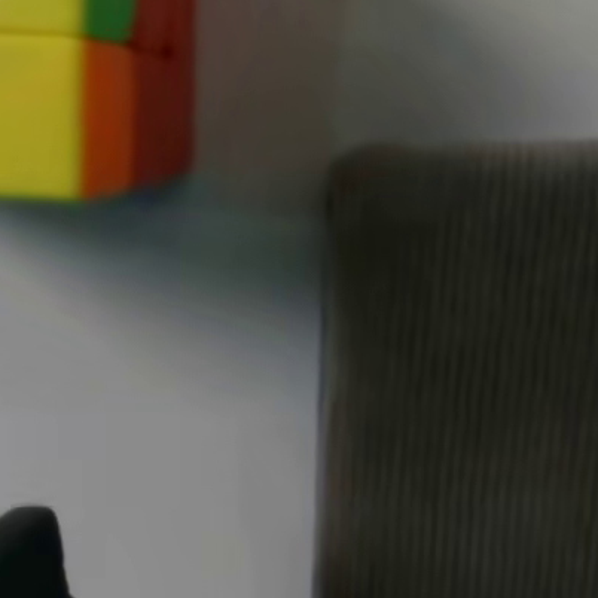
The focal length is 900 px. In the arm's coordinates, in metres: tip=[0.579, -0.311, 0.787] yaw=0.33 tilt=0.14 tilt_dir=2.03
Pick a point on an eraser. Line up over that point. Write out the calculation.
Eraser: pixel (496, 384)
Where the gripper would land: (404, 402)
Error right in the picture ≈ 0.016 m
Error up in the picture ≈ 0.004 m
Picture right, in the arm's axes = (cos(yaw), sin(yaw)) = (cos(0.33), sin(0.33)) = (0.946, 0.324)
Picture up, in the arm's axes = (-sin(yaw), cos(yaw)) = (-0.324, 0.946)
Move = error right × picture right + error up × picture up = 0.016 × (0.946, 0.324) + 0.004 × (-0.324, 0.946) = (0.014, 0.009) m
Target = tip + move = (0.579, -0.311) + (0.014, 0.009) = (0.593, -0.302) m
Distance to move = √(0.014² + 0.009²) = 0.017 m
Lined up before moving (within 0.02 m)? 0.017 < 0.02, so yes
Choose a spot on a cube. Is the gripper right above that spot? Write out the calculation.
Cube: pixel (51, 61)
Where the gripper would land: (404, 402)
Error right in the picture ≈ -0.045 m
Error up in the picture ≈ 0.058 m
Picture right, in the arm's axes = (cos(yaw), sin(yaw)) = (cos(0.33), sin(0.33)) = (0.946, 0.324)
Picture up, in the arm's axes = (-sin(yaw), cos(yaw)) = (-0.324, 0.946)
Move = error right × picture right + error up × picture up = -0.045 × (0.946, 0.324) + 0.058 × (-0.324, 0.946) = (-0.061, 0.040) m
Target = tip + move = (0.579, -0.311) + (-0.061, 0.040) = (0.518, -0.271) m
Distance to move = √((-0.061)² + 0.040²) = 0.073 m
Lined up (within 0.02 m)? 0.073 ≥ 0.02, so no
